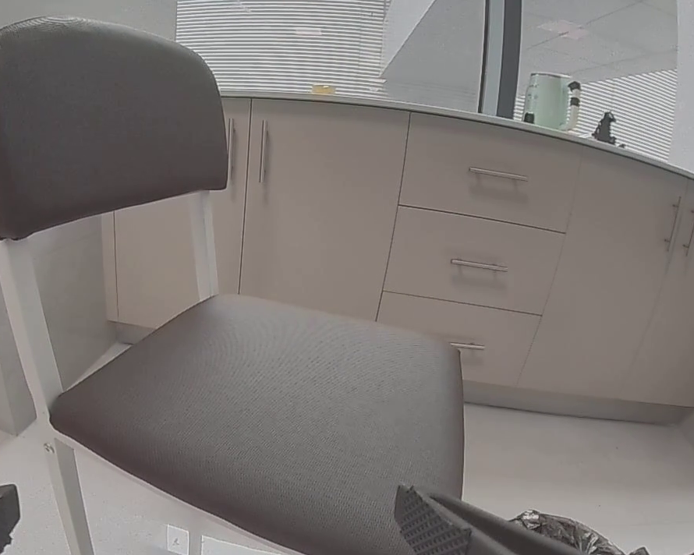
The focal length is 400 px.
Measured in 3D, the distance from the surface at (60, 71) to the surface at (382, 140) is 79.2 cm.
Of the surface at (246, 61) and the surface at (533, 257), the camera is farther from the surface at (246, 61).
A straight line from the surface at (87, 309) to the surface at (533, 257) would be 120.8 cm long.
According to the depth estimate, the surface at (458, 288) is 108.7 cm from the camera.
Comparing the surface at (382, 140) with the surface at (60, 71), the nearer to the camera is the surface at (60, 71).
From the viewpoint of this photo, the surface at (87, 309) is 95.4 cm away.
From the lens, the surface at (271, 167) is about 97.1 cm away.
